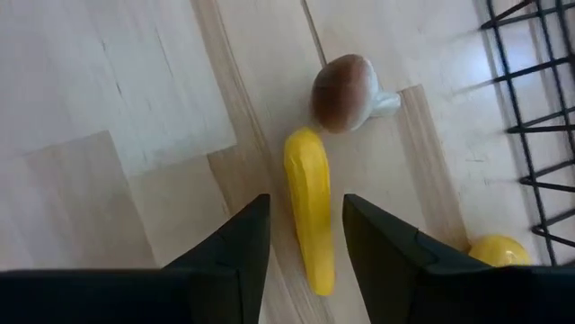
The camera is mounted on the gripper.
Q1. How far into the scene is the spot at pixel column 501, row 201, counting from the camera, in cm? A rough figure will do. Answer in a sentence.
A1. From the viewpoint of this photo, the spot at pixel column 501, row 201 is 14 cm away.

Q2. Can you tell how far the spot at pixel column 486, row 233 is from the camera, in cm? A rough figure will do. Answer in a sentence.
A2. From the viewpoint of this photo, the spot at pixel column 486, row 233 is 14 cm away.

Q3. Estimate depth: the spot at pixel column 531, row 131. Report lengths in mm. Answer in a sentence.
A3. Looking through the camera, the spot at pixel column 531, row 131 is about 138 mm away.

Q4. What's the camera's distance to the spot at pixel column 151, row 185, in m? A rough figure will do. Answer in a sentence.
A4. The camera is separated from the spot at pixel column 151, row 185 by 0.11 m.

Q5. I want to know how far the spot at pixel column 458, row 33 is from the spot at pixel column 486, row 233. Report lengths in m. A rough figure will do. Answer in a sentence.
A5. A string stretched from the spot at pixel column 458, row 33 to the spot at pixel column 486, row 233 would measure 0.10 m.

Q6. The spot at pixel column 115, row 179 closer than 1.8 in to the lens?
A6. Nope.

